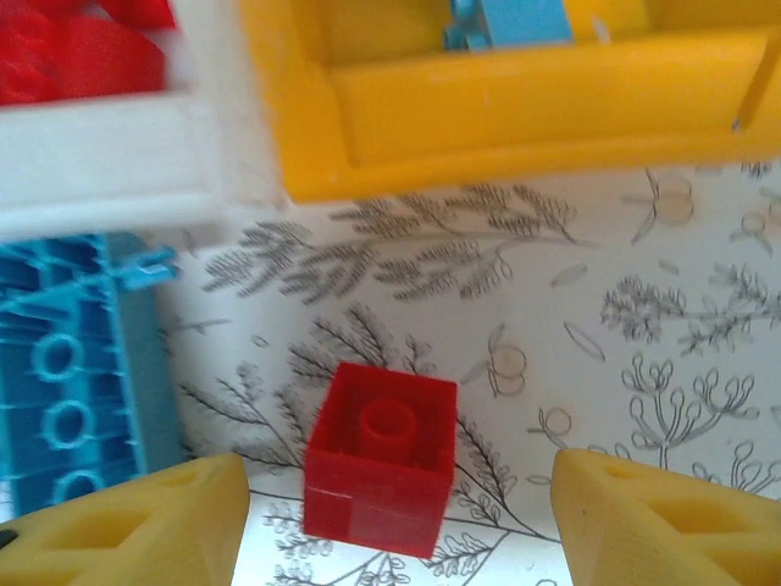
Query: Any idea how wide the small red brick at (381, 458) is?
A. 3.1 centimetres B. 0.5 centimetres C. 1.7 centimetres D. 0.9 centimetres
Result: A
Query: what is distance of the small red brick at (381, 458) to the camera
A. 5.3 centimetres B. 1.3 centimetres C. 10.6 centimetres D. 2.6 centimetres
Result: C
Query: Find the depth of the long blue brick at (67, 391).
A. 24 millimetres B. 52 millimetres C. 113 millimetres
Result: C
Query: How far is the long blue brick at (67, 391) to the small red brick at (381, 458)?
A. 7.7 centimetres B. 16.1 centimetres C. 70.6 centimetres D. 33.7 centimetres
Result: A
